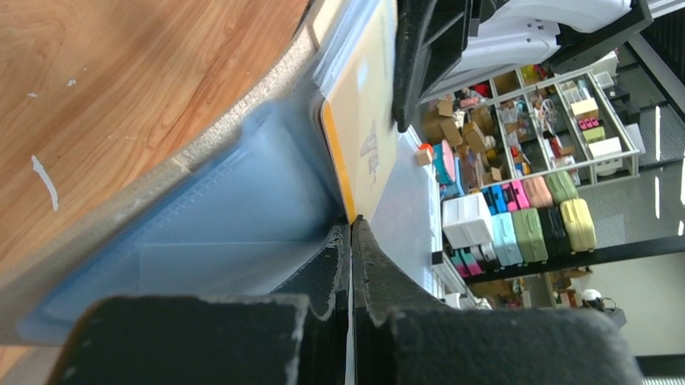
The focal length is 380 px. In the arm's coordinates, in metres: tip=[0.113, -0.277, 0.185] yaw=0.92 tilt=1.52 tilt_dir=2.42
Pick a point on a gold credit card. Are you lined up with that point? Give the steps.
Gold credit card: pixel (360, 129)
Where the gripper would land if lowered straight down: (106, 294)
Gap right in the picture ≈ -0.022 m (measured parallel to the ground, though from here the point appears right of the landing spot)
Gap up in the picture ≈ 0.024 m
Picture right, in the arm's axes = (cos(yaw), sin(yaw)) = (cos(0.92), sin(0.92)) = (0.606, 0.796)
Picture up, in the arm's axes = (-sin(yaw), cos(yaw)) = (-0.796, 0.606)
Move = gap right × picture right + gap up × picture up = -0.022 × (0.606, 0.796) + 0.024 × (-0.796, 0.606) = (-0.032, -0.003) m
New position = tip + move = (0.113, -0.277) + (-0.032, -0.003) = (0.081, -0.280) m
Length of the move = √((-0.032)² + (-0.003)²) = 0.032 m
Lined up (within 0.02 m)? 0.032 ≥ 0.02, so no
